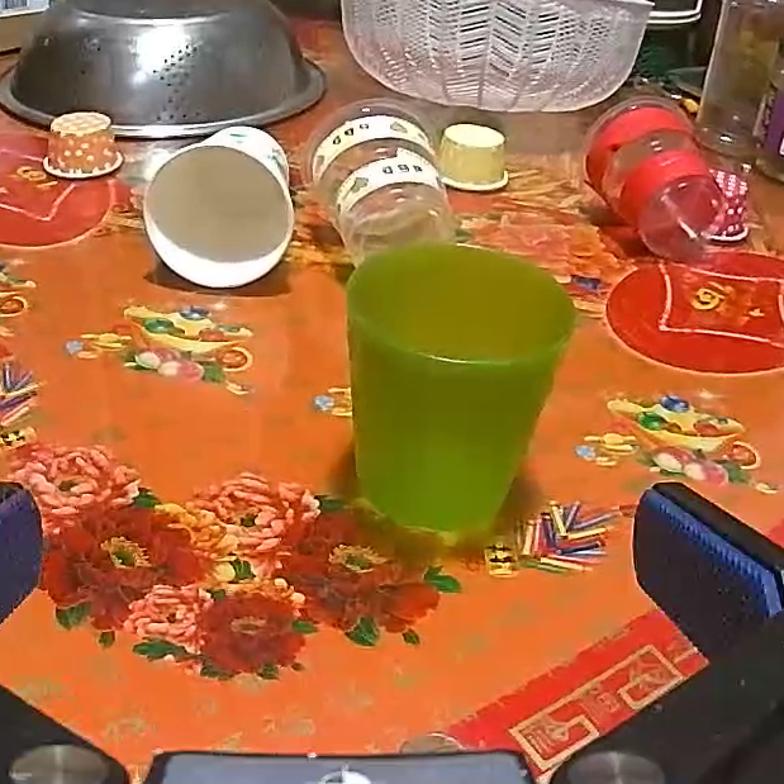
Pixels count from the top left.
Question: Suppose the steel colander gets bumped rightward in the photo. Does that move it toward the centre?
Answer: Yes.

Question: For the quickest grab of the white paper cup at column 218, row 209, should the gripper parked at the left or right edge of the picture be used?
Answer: Left.

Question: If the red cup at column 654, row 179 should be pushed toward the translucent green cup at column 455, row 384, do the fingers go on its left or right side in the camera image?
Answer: Right.

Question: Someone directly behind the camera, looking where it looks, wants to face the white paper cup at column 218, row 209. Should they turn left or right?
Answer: Left.

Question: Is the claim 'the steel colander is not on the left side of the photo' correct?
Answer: No.

